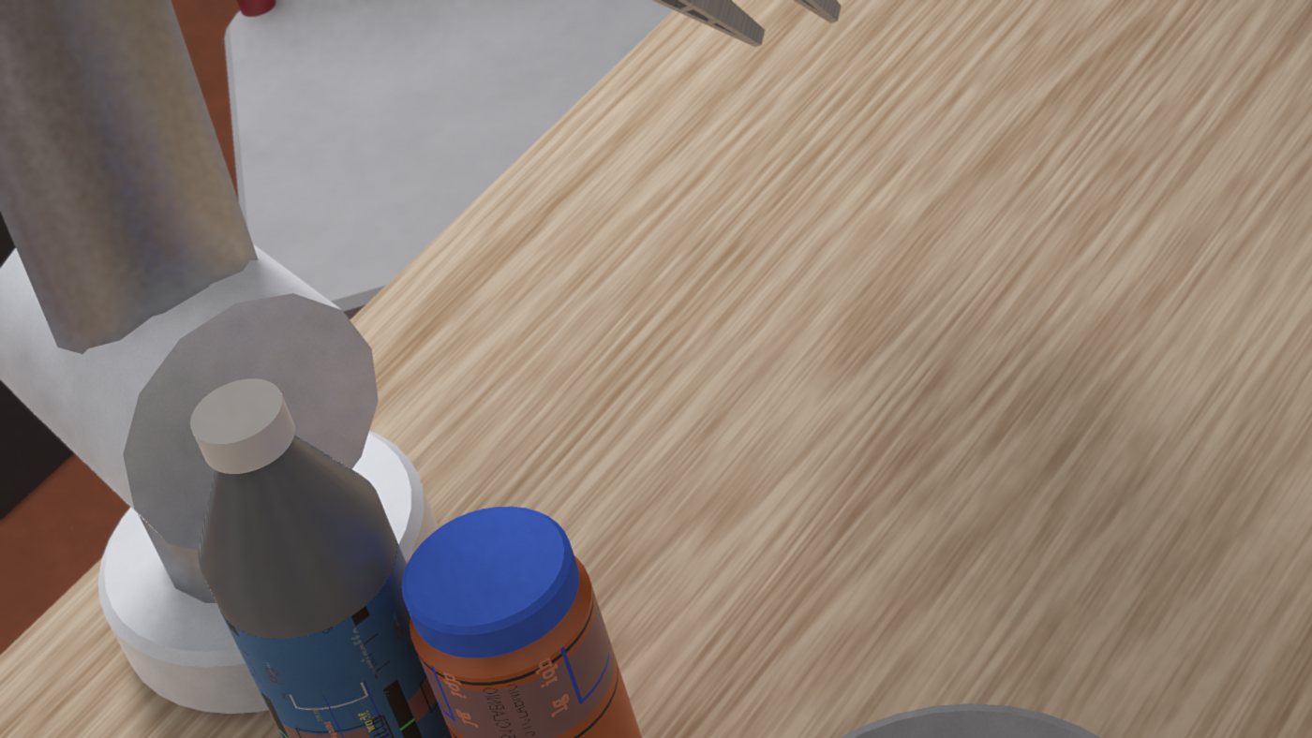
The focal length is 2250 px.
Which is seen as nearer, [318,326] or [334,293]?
[318,326]

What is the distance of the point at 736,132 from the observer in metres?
1.08

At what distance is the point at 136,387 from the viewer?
29.61 inches

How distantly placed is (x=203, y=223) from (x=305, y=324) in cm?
5.1

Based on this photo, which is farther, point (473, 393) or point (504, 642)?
point (473, 393)

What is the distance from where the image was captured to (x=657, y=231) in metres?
1.03

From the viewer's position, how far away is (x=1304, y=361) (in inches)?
34.69

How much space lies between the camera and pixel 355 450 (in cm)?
82.1

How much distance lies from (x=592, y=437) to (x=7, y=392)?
121.5cm

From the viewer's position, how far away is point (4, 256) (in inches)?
77.68

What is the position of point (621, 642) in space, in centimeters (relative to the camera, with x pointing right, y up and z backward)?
(-1.3, -10.3, -84.4)

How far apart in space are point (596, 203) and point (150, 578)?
0.30 meters

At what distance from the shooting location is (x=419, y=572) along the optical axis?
2.382 feet

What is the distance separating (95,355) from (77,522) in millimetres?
1307

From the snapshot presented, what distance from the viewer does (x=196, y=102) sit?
2.468 ft

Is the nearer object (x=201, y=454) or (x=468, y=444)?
(x=201, y=454)

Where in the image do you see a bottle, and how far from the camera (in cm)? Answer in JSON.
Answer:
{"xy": [307, 576], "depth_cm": 71.6}

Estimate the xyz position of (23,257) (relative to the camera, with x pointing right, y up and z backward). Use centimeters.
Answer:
(-21.4, 3.8, -76.3)
